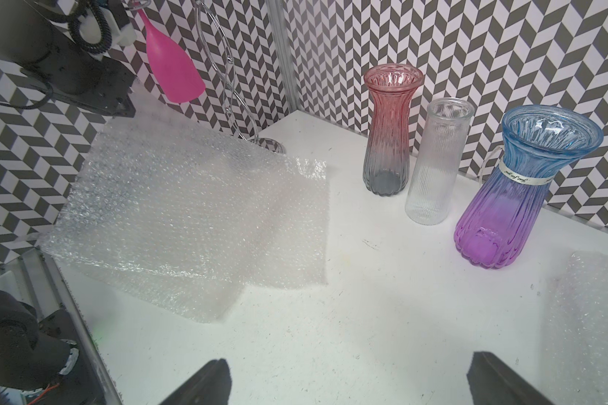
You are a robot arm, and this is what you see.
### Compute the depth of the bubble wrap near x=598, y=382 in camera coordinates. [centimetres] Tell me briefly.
Roughly 26.2 centimeters.

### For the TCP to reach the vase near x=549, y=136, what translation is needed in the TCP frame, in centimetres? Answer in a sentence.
Head 27.4 centimeters right, 4.6 centimeters up and 25.9 centimeters forward.

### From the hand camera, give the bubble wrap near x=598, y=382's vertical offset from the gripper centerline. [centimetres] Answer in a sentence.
You need 16.7 centimeters down.

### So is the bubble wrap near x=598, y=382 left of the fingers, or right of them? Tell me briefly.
right

